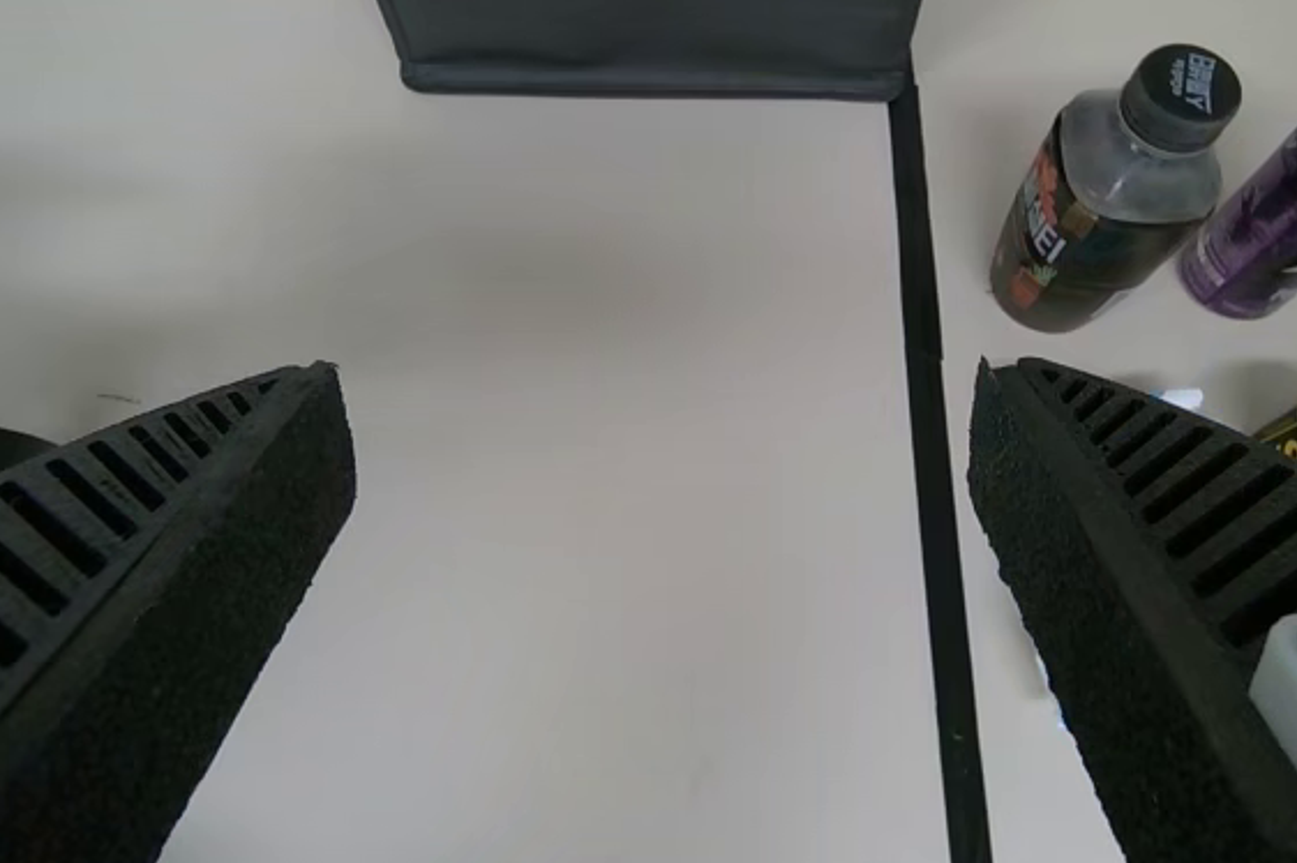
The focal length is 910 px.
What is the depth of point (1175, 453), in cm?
9.0
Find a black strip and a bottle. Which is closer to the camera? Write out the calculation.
Black strip: at (912, 197), depth ≈ 52.0 cm
Bottle: at (1122, 181), depth ≈ 37.1 cm
Depths: 37.1 < 52.0
Closer: bottle
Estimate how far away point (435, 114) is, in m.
0.536
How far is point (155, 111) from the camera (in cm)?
53.3
